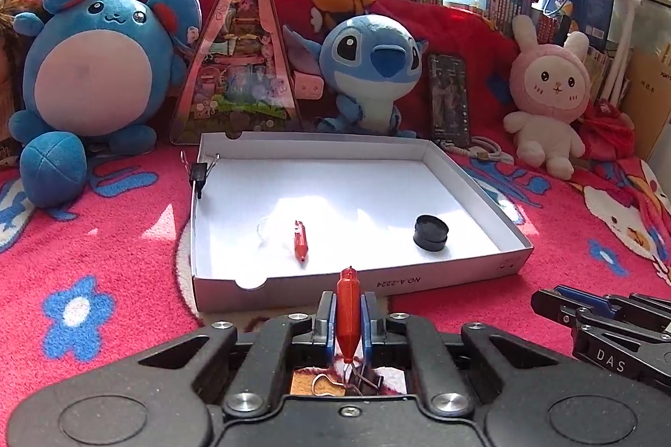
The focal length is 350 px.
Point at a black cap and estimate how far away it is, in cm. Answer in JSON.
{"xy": [431, 232], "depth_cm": 32.2}
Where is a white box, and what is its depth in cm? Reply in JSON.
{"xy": [358, 194], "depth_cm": 37.9}
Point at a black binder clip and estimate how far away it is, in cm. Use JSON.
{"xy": [197, 171], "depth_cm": 29.5}
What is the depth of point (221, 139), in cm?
37.6
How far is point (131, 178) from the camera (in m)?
0.322
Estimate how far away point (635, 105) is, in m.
0.593
